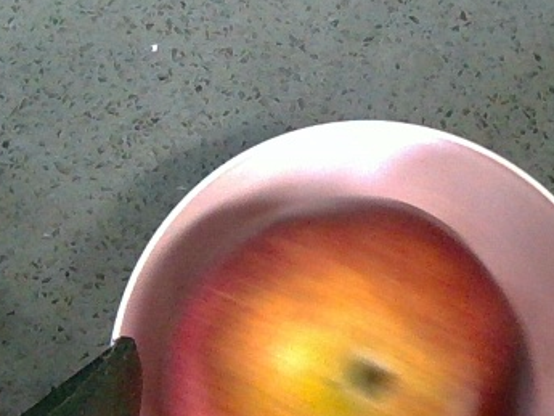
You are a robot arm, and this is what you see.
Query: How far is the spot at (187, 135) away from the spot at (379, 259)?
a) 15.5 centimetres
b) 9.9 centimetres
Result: b
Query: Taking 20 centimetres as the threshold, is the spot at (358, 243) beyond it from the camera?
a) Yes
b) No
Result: b
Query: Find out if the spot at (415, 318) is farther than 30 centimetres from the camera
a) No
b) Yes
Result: a
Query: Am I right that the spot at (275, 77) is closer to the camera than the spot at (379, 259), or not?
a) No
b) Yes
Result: a
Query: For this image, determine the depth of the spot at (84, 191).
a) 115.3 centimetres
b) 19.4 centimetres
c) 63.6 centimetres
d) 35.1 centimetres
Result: b
